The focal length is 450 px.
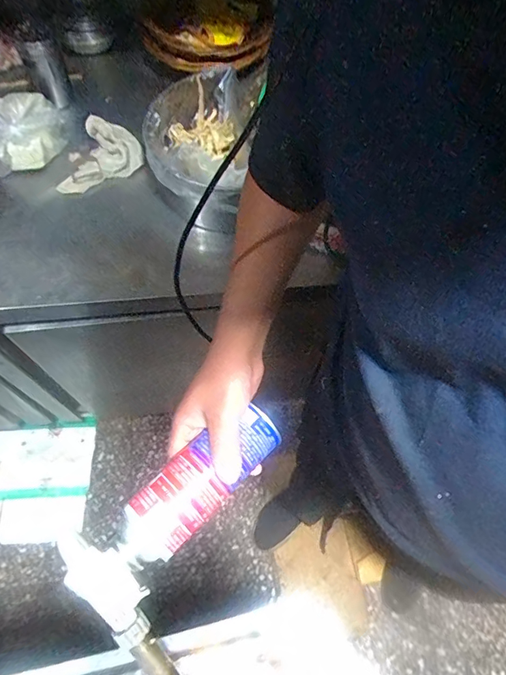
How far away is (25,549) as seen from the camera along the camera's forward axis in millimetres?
1268

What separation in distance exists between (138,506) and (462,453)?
290mm

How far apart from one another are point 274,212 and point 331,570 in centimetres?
112.2

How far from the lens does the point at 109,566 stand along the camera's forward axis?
40.8cm

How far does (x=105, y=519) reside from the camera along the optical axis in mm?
1309

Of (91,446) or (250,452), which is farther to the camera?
(91,446)

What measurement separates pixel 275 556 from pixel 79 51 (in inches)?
52.86

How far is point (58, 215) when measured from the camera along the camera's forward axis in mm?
797

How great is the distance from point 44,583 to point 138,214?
103.8 cm

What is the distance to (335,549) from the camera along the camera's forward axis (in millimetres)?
1271

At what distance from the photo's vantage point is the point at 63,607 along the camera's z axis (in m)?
1.19

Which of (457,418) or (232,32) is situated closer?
(457,418)

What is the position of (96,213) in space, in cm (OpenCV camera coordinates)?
(-28.7, -22.7, 81.9)

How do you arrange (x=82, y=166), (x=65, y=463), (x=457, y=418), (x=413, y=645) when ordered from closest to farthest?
(x=457, y=418) → (x=82, y=166) → (x=413, y=645) → (x=65, y=463)

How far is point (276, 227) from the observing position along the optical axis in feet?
1.54

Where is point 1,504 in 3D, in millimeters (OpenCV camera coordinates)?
(-730, 483, 1294)

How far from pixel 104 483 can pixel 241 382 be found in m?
1.07

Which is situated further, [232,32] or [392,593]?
[392,593]

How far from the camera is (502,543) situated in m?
0.30

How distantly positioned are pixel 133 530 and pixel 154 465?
986 mm

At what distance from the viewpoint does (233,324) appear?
1.524 feet

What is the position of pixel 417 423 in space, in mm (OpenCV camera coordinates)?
(114, 60, 312)

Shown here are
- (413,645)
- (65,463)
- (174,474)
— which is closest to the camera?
(174,474)
